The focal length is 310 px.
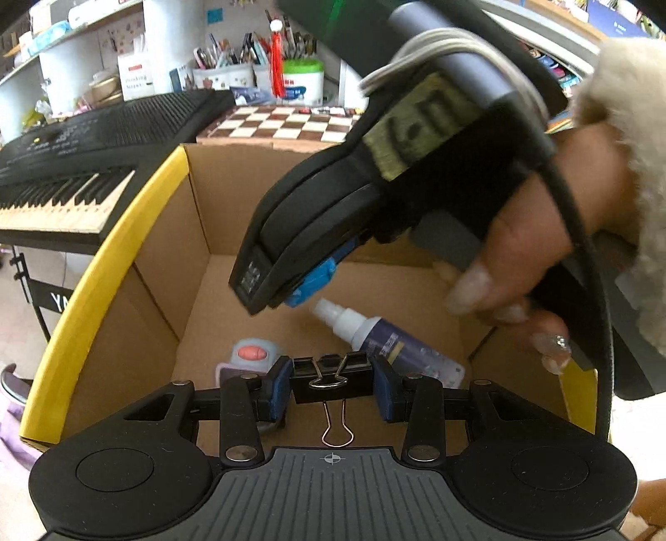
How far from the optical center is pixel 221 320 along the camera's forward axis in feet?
0.776

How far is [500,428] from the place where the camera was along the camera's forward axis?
6.4 centimetres

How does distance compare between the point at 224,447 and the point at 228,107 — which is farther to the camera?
the point at 228,107

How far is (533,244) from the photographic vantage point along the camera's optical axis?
65mm

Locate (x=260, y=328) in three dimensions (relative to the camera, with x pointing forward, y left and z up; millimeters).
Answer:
(235, 57, -31)

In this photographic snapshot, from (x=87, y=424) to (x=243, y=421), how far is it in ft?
0.334

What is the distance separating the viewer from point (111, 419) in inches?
2.41

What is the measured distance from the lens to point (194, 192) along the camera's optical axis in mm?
222

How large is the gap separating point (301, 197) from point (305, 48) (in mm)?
642

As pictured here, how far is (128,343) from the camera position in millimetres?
147

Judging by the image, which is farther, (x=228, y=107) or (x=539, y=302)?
(x=228, y=107)

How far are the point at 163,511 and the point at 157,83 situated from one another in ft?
2.348

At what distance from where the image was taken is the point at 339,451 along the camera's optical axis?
6.2 centimetres

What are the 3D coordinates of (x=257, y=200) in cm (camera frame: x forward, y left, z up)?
(23.0, 6.0, 6.8)

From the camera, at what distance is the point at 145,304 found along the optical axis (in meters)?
0.167

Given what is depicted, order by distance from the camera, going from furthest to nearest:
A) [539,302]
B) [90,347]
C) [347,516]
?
[90,347]
[539,302]
[347,516]

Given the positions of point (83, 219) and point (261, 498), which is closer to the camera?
point (261, 498)

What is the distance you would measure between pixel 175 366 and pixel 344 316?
133 mm

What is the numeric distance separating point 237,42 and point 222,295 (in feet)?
2.121

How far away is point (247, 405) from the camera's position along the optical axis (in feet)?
0.265

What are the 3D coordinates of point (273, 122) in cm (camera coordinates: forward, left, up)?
(38.7, 8.5, 23.2)

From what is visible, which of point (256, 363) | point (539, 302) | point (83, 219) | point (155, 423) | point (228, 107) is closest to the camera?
point (155, 423)

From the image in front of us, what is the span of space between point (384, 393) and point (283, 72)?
55.8 centimetres
